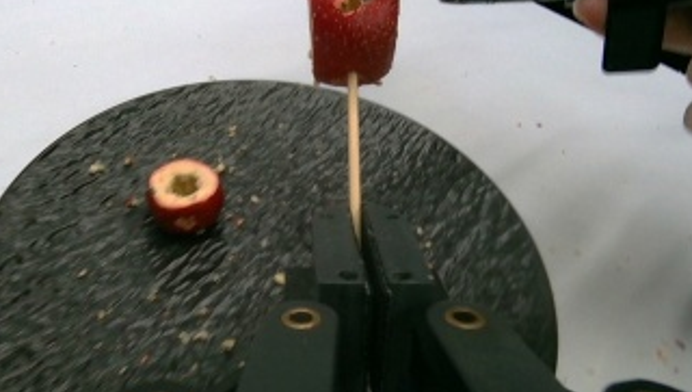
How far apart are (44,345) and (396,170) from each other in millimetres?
161

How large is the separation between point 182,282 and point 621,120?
12.38 inches

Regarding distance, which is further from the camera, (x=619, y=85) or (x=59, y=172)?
(x=619, y=85)

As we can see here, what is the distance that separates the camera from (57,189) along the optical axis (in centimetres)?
17.3

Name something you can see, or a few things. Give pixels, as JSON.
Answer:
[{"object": "thin wooden skewer", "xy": [353, 163]}]

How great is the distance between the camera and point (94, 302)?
15.0 centimetres

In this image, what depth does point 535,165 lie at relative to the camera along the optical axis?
0.282 m

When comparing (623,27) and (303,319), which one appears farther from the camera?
(623,27)

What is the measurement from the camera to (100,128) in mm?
200

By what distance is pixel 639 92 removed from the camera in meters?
0.376

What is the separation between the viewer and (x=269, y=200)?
20.6 centimetres

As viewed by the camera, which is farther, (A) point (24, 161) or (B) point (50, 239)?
(A) point (24, 161)

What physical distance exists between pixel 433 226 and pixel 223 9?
24.0 centimetres

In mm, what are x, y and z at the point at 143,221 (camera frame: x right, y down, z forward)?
(-81, 10, 181)

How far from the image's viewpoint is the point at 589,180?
282 mm

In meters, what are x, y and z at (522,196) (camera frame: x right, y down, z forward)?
(0.094, 0.000, 0.259)

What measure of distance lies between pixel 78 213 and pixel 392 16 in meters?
0.142

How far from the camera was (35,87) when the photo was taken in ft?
0.796
